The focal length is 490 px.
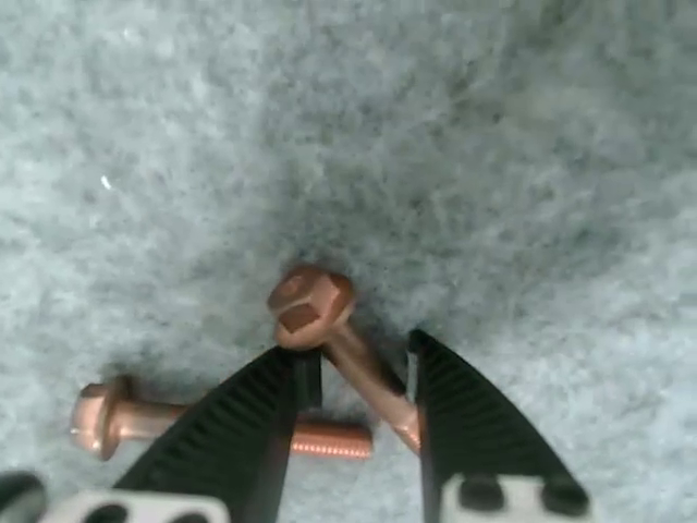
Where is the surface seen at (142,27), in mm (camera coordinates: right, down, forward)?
(-38, -43, 91)

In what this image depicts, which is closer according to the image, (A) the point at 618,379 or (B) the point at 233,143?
(B) the point at 233,143

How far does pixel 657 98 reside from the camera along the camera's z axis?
9.4 centimetres

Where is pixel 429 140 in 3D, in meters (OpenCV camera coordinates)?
(0.017, -0.024, 0.099)

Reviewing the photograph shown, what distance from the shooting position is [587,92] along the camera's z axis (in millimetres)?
94

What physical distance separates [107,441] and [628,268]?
128 millimetres

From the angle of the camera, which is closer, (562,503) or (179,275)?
(562,503)

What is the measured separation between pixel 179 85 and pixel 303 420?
88 millimetres

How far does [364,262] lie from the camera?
11.2cm

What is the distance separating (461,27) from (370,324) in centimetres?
6.7

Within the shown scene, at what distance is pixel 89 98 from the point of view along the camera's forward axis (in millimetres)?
96

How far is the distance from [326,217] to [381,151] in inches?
0.73

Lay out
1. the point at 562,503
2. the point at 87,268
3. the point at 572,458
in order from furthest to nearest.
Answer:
the point at 572,458
the point at 87,268
the point at 562,503

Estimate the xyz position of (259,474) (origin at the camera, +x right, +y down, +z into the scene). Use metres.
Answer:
(-0.015, 0.036, 0.083)

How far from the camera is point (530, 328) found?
0.120m

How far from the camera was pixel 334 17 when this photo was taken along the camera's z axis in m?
0.089

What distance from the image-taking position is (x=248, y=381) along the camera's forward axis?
10.7 cm

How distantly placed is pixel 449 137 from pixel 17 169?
0.295 feet

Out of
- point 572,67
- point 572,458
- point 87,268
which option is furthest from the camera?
point 572,458

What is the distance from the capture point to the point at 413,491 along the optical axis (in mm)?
148

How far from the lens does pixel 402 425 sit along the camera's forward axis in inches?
4.64

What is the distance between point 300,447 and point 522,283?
0.070 meters
